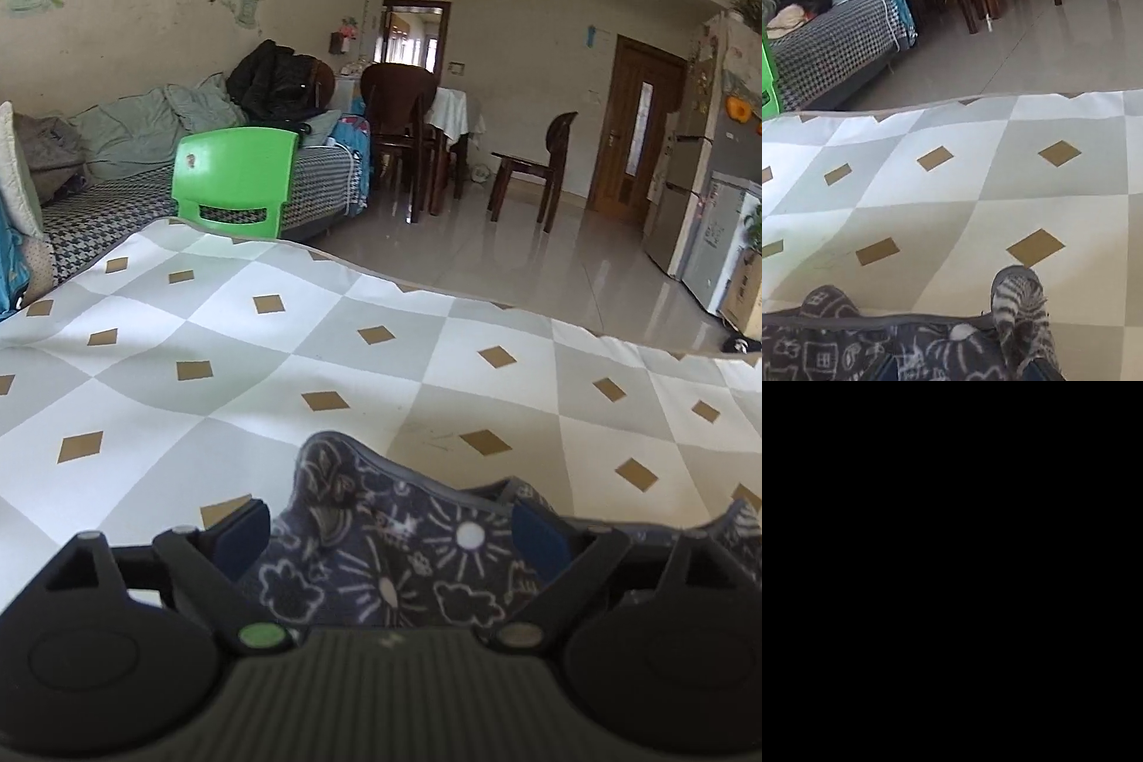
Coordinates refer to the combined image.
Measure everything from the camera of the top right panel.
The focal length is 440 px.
Depth reading at the spot at pixel [1140, 52] in mm? A rough figure will do. Don't use digits.
One thousand five hundred nine millimetres
distance camera the spot at pixel [820, 56]
(in mm) A rough figure will do. Don't use digits.
One thousand four hundred twenty-seven millimetres
does the spot at pixel [843, 186] sit closer to the lens than the spot at pixel [980, 300] does
(yes/no)
No
How far is the spot at pixel [762, 134] from me, looking through this camera in mm? A rough figure will do. Don't use digits.
Eight hundred twenty-five millimetres
